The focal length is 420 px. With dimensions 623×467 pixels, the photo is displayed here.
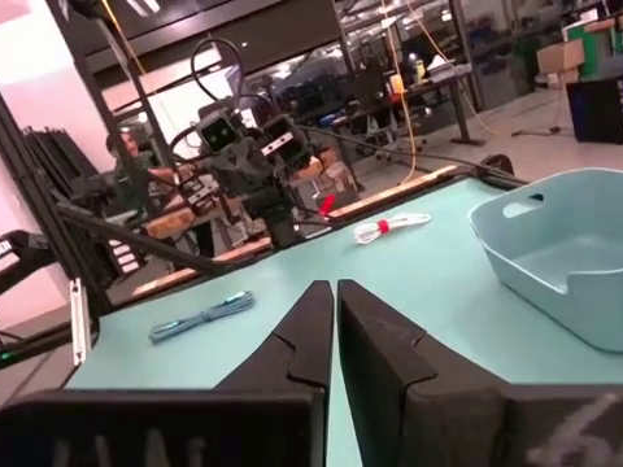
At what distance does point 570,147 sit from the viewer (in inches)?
126.37

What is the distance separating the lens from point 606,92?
287.9 cm

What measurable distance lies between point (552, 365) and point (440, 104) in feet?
15.078

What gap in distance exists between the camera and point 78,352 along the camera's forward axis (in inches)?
25.76

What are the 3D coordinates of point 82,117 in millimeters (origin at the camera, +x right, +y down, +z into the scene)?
(-2041, -1035, 3661)

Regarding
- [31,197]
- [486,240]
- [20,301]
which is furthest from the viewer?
[20,301]

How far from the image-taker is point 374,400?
0.240ft

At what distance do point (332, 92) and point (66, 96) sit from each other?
2.551 metres

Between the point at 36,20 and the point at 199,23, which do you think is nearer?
the point at 36,20

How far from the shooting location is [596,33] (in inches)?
126.10

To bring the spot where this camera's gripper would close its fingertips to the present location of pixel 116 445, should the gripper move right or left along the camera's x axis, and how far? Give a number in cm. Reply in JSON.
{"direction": "left", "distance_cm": 2.4}

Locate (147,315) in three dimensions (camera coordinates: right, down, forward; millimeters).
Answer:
(-281, 141, 712)

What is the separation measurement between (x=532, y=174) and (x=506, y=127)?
5.189 ft

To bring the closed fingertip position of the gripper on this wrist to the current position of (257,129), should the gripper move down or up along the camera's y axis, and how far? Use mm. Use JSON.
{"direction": "up", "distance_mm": 166}

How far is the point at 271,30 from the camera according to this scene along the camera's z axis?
14.252ft

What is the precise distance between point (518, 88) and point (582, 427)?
5.645 meters

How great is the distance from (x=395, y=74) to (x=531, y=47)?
191.9 centimetres

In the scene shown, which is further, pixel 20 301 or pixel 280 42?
pixel 280 42

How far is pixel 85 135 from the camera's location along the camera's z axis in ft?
12.110

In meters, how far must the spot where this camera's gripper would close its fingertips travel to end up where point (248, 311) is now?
0.504

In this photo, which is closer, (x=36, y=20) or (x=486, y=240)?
(x=486, y=240)

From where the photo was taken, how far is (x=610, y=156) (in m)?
2.787

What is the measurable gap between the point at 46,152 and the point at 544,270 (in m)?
3.833

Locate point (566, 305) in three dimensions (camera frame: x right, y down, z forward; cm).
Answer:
(18.8, 5.3, 31.4)

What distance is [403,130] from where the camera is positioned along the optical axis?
4386 mm

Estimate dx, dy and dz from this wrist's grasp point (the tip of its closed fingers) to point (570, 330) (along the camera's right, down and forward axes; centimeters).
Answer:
(20.1, 6.0, 23.3)

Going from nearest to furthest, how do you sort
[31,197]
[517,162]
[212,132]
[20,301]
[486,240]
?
[486,240]
[212,132]
[31,197]
[517,162]
[20,301]
